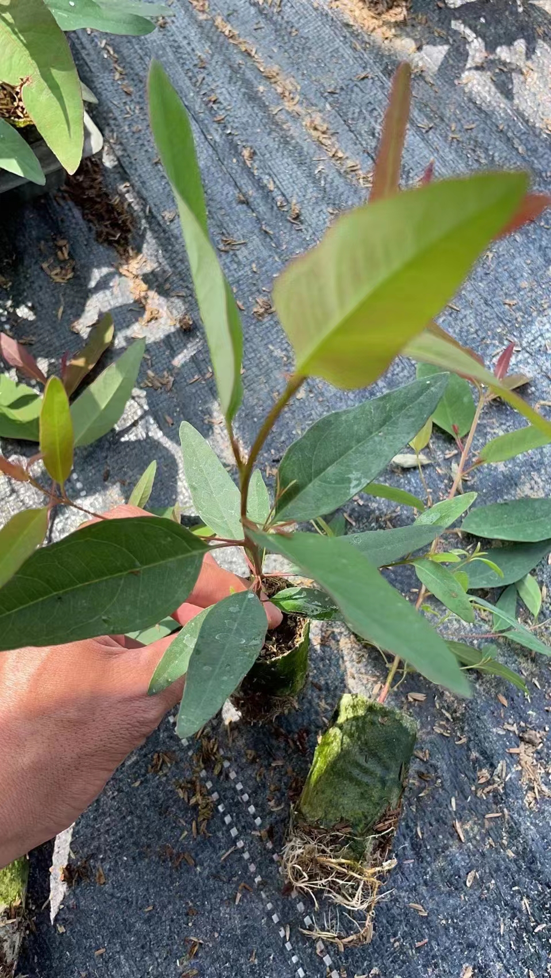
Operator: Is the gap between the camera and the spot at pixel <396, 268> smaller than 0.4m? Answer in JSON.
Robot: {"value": true}
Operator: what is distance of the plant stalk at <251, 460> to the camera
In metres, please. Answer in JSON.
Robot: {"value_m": 0.274}
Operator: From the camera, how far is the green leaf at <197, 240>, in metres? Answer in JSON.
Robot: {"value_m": 0.218}
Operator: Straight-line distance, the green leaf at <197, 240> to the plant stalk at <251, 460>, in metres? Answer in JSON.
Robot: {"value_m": 0.082}
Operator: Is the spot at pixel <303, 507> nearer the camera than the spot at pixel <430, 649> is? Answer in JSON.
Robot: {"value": false}
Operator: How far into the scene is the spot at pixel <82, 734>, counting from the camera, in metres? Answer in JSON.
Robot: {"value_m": 0.390}
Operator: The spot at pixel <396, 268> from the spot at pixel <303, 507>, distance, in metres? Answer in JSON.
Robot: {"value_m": 0.162}
